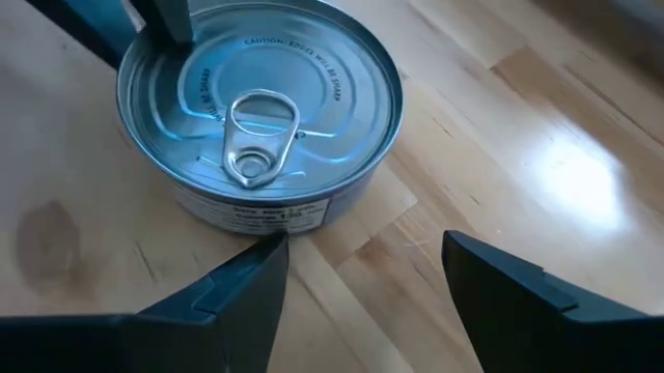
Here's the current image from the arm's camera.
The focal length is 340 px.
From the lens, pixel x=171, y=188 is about 0.108 m away.
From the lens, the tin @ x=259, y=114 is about 0.109 m away.
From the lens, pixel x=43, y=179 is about 0.110 m away.
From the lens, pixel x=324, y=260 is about 0.115 m away.
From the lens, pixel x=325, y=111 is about 0.112 m away.
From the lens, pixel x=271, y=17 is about 0.126 m away.
